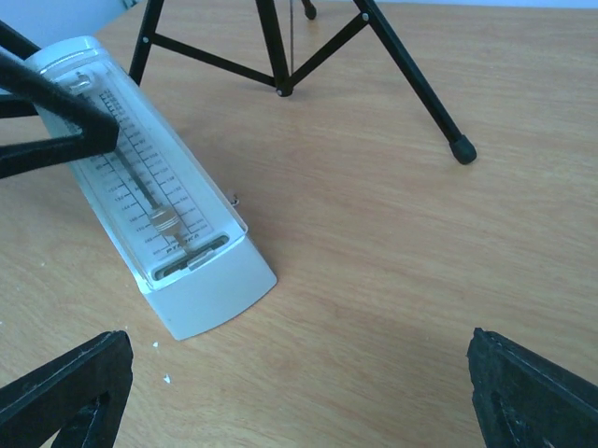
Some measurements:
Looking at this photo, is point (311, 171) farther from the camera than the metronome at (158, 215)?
yes
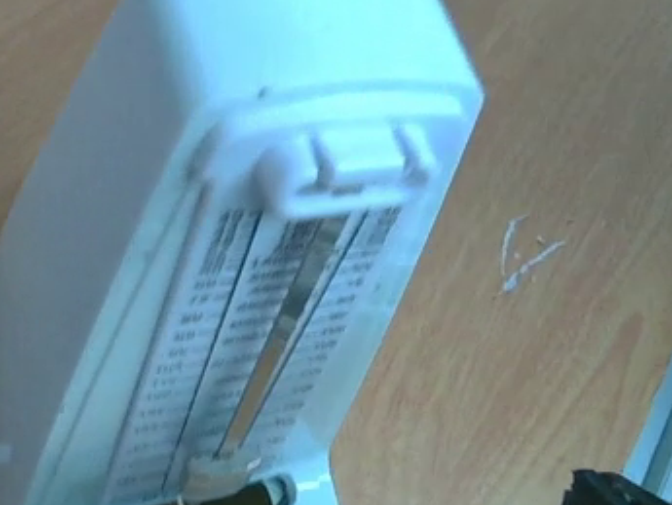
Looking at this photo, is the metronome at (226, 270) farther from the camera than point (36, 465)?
no
